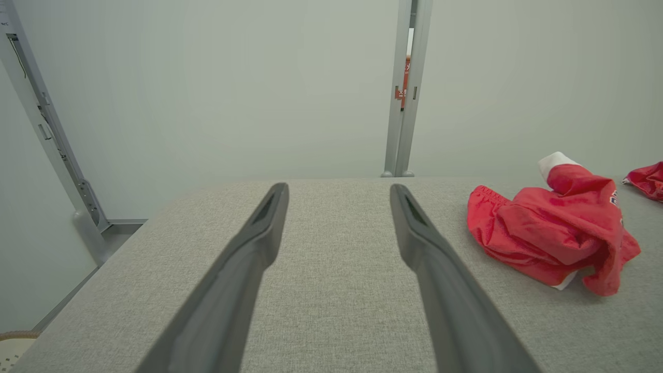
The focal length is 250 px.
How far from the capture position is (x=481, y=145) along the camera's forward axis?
0.78 meters

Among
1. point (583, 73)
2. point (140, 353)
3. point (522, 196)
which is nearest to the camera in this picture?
point (140, 353)

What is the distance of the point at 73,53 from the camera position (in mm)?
619

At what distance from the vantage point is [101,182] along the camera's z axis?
2.602ft

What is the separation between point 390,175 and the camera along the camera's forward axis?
0.81m

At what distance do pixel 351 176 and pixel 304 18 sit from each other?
1.497ft

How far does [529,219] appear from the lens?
0.24 meters

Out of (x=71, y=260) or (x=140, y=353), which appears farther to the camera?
(x=71, y=260)

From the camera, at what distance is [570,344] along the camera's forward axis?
207 mm

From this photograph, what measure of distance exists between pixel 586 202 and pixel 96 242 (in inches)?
38.38

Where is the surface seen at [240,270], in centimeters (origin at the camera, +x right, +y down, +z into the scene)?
(-2.5, 2.5, 6.8)

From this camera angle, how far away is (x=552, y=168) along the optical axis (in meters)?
0.32

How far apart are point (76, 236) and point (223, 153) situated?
0.41 metres

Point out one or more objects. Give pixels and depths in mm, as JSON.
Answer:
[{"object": "garment", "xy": [548, 233], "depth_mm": 229}]

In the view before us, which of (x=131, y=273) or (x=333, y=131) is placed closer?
(x=131, y=273)

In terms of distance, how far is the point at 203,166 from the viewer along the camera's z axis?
0.78 meters

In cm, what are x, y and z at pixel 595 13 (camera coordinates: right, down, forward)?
(70.2, -44.0, 62.0)

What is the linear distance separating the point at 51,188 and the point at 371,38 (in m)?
0.84
